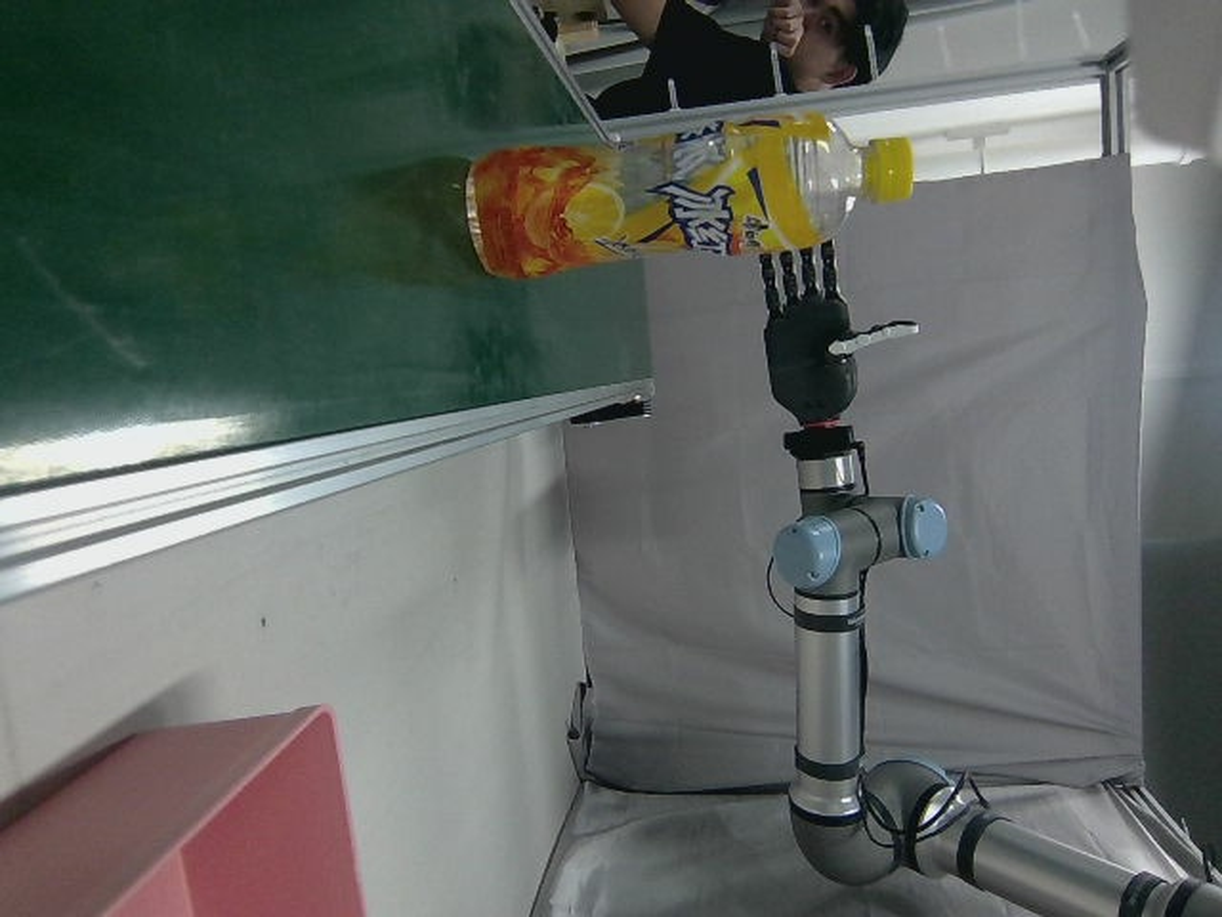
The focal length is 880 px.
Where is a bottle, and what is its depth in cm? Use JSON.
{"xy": [774, 182], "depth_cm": 42.4}
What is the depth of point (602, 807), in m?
1.416
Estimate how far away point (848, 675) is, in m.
1.015
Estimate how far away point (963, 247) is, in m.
1.373
